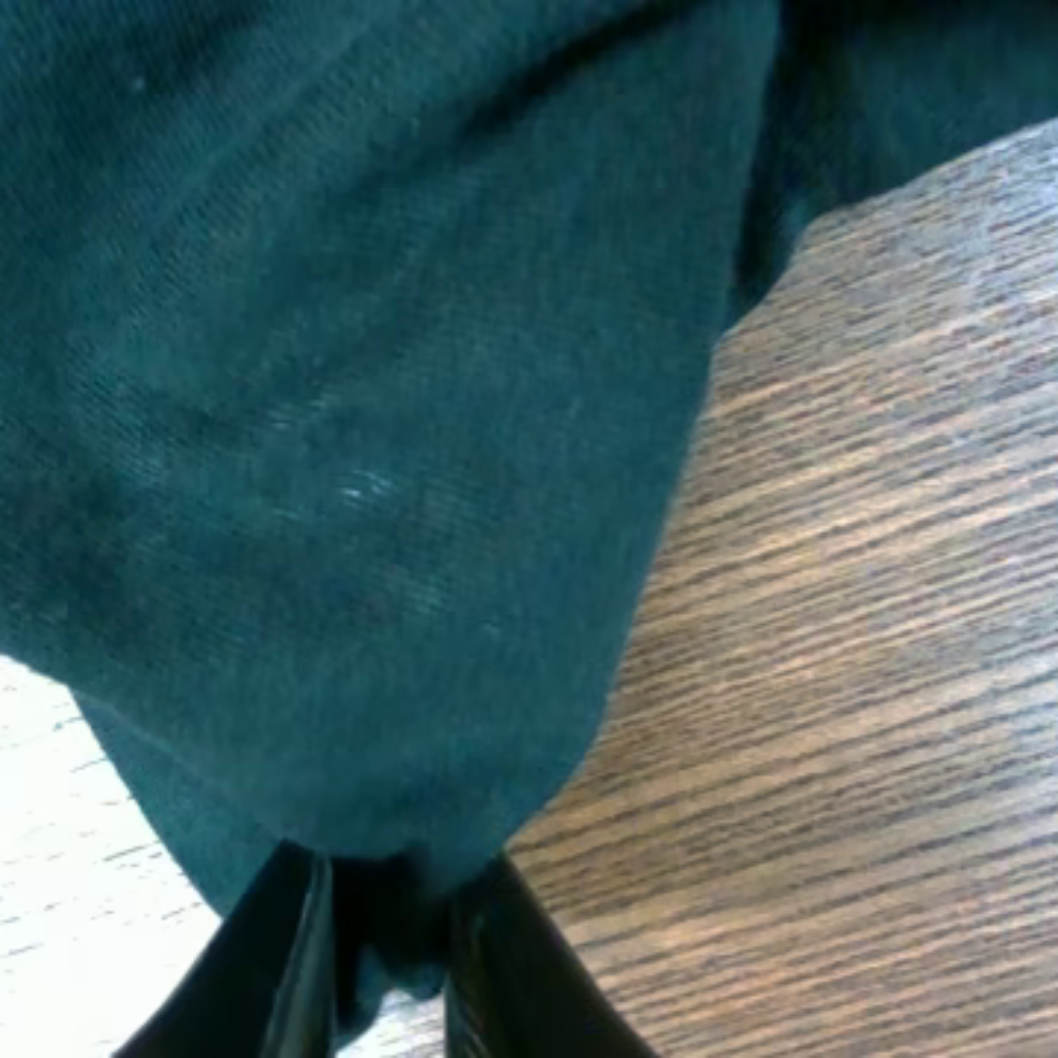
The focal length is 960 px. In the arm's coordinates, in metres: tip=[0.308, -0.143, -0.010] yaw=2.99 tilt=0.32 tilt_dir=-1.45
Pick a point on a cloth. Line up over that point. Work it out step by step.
Cloth: pixel (216, 298)
Spot straight below the gripper: (386, 867)
Gap right in the picture ≈ -0.012 m
Gap up in the picture ≈ 0.055 m
Picture right, in the arm's axes = (cos(yaw), sin(yaw)) = (cos(2.99), sin(2.99)) = (-0.989, 0.151)
Picture up, in the arm's axes = (-sin(yaw), cos(yaw)) = (-0.151, -0.989)
Move = gap right × picture right + gap up × picture up = -0.012 × (-0.989, 0.151) + 0.055 × (-0.151, -0.989) = (0.004, -0.056) m
Target = tip + move = (0.308, -0.143) + (0.004, -0.056) = (0.312, -0.199) m
Distance to move = √(0.004² + (-0.056)²) = 0.056 m
Lined up already (within 0.02 m)? 0.056 ≥ 0.02, so no
